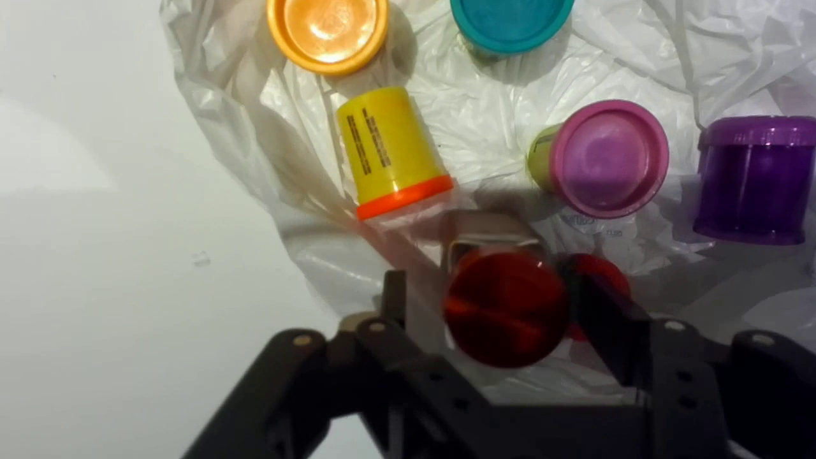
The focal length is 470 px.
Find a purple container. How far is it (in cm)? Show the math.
Pixel: (757, 148)
Opposite edges: (750, 242), (760, 116)
Size in pixels = sqrt((760 - 750)**2 + (242 - 116)**2) = 126 px
True size ~ 5.9 cm
Distance = focal length * true size / size in pixels = 470 * 5.9 / 126 = 22.0 cm
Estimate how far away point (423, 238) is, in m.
0.261
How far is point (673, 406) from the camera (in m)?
0.086
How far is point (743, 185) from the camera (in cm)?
22.4
